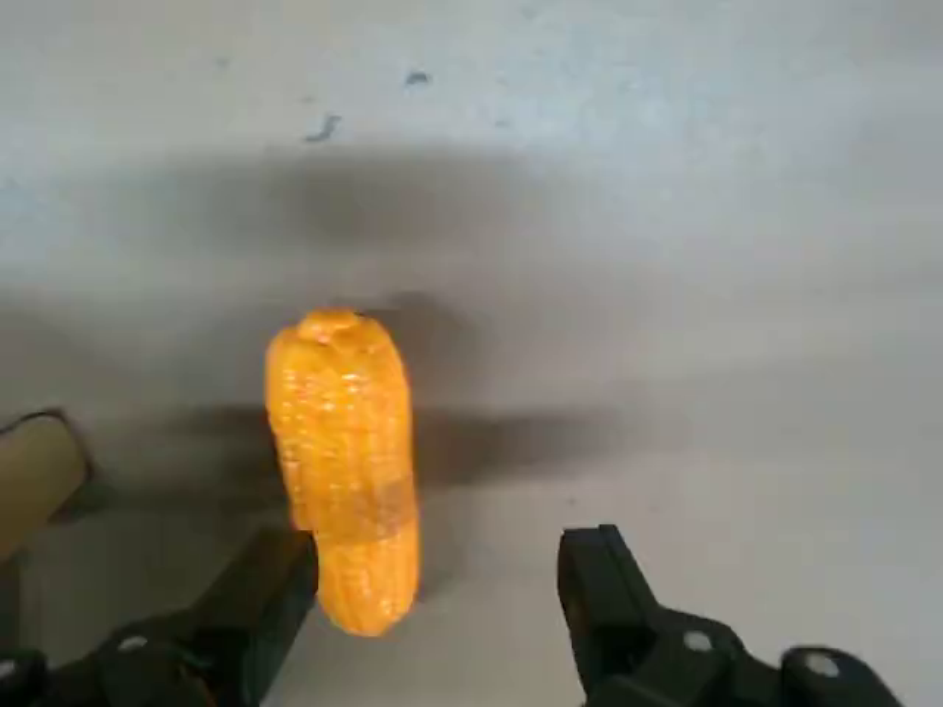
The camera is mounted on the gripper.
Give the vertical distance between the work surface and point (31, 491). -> 1.4 inches
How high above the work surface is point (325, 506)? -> 1.6 inches
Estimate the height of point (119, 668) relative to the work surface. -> 5.4 inches
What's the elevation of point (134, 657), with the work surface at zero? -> 5.3 inches
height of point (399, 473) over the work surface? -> 1.2 inches
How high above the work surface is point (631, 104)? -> 0.0 inches
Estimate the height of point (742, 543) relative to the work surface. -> 0.0 inches
